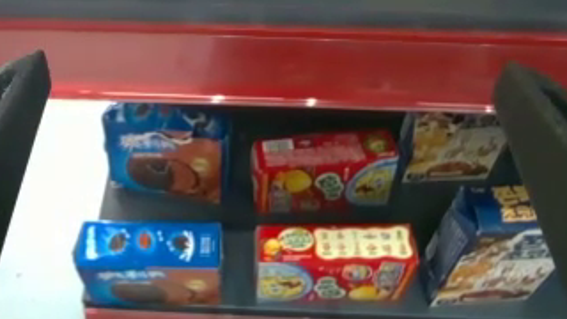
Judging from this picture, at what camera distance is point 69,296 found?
107.2 cm

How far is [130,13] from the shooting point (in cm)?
27.0

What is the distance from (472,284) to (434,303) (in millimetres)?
45

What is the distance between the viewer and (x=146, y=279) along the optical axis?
0.54 m

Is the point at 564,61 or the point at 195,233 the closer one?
the point at 564,61

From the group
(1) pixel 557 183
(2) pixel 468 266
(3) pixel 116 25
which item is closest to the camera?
(1) pixel 557 183

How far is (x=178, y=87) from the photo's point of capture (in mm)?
290

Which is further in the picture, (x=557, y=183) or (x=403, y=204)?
(x=403, y=204)

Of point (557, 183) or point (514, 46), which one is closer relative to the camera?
point (557, 183)

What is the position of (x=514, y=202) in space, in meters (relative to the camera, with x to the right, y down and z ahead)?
(0.189, 0.035, 0.505)

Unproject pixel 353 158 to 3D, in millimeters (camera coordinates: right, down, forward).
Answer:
(69, -2, 597)

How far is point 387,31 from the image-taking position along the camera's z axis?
0.28 m

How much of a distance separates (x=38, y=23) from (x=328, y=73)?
5.66 inches

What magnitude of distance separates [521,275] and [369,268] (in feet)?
0.47

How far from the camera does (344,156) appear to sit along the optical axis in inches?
23.49

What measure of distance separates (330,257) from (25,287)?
2.529ft

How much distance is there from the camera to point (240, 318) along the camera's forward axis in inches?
22.69

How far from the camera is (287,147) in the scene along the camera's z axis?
0.60m

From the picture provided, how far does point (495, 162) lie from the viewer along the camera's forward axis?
662mm

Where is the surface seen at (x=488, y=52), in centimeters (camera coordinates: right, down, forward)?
(9.6, -5.1, 28.1)

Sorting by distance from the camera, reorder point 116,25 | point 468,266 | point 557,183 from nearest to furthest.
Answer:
point 557,183 < point 116,25 < point 468,266

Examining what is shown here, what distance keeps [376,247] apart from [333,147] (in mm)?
111

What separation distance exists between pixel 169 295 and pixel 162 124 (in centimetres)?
17.1
